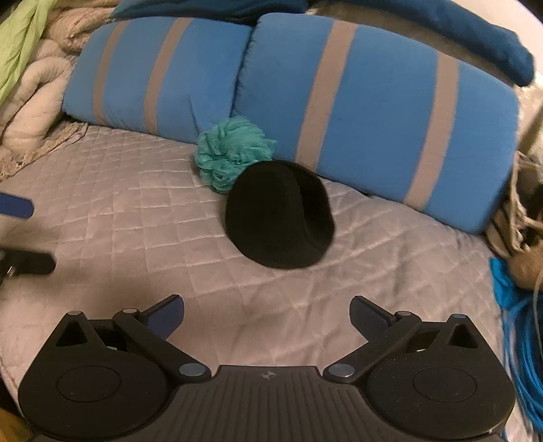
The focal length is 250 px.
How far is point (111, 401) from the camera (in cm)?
3.9
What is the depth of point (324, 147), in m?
0.429
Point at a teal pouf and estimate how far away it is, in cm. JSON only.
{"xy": [231, 152], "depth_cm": 36.1}
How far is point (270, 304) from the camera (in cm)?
25.4
